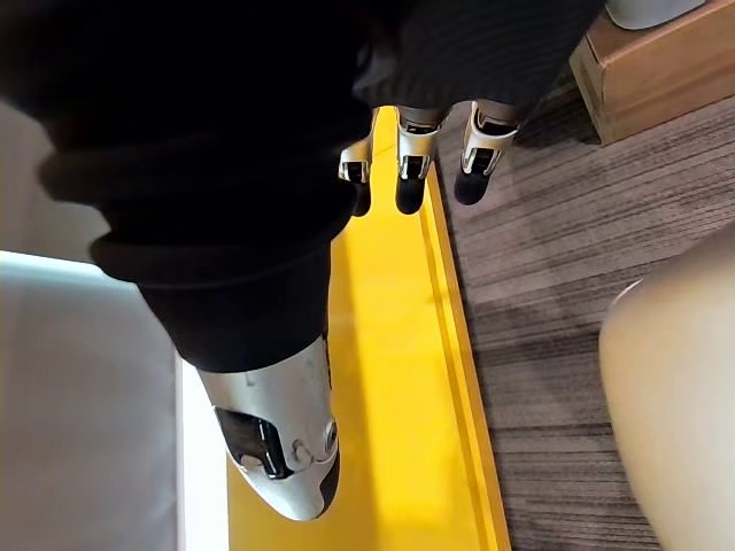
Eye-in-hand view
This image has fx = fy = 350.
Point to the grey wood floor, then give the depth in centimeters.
(540, 346), 56.8 centimeters

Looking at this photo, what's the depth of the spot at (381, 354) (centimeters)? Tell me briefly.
From the lens, the spot at (381, 354) is about 47.6 centimeters away.

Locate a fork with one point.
I don't see the fork anywhere in the frame.

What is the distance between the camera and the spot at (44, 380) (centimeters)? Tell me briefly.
Along the camera's viewing axis, the spot at (44, 380) is 69.8 centimeters out.

